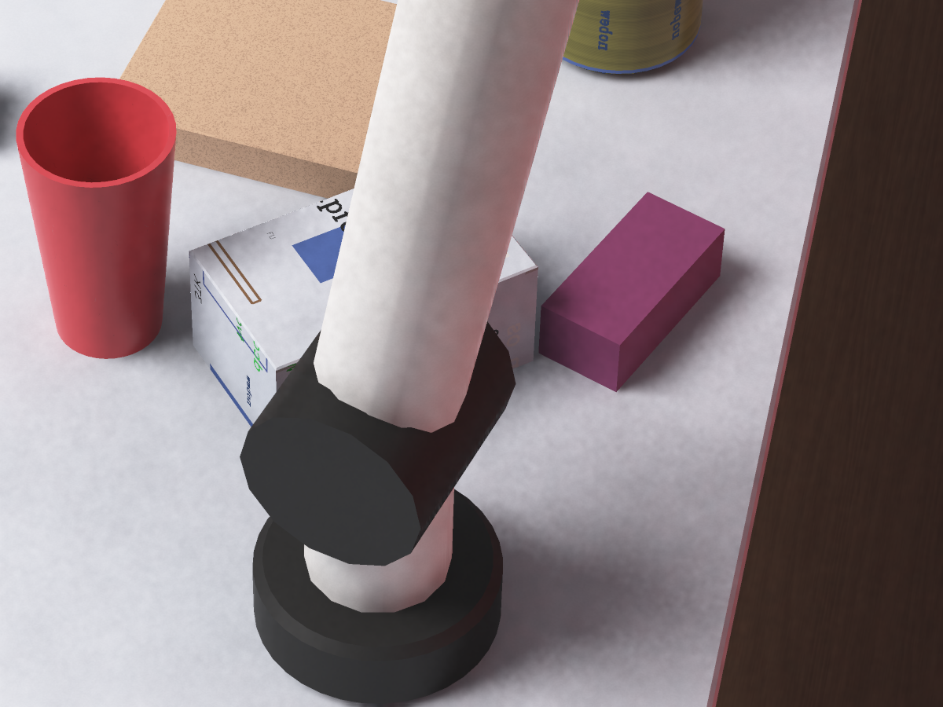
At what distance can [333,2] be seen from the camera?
5.650 feet

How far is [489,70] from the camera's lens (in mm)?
1224

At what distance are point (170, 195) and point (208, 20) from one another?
7.36 inches

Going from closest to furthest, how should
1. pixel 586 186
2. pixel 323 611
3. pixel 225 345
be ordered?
pixel 323 611 < pixel 225 345 < pixel 586 186

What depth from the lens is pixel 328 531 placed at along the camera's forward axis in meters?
1.409

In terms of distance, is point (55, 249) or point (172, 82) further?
point (172, 82)

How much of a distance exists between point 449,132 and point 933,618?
1.239 m

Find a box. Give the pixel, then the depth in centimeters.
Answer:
(269, 85), 168.3 centimeters

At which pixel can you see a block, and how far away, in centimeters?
(631, 291), 158.8 centimeters

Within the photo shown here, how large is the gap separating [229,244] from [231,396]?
66 mm

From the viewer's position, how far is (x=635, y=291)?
5.211ft

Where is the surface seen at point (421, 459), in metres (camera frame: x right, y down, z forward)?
(-0.019, 0.040, 1.377)

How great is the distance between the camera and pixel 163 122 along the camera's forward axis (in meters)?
1.541

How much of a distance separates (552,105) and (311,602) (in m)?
0.343

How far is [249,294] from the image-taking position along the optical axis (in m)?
1.540

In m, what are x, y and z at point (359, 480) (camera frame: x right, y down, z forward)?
(-0.042, 0.047, 1.379)

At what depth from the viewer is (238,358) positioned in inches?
61.03

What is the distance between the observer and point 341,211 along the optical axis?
1575 mm

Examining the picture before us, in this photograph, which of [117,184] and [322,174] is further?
[322,174]
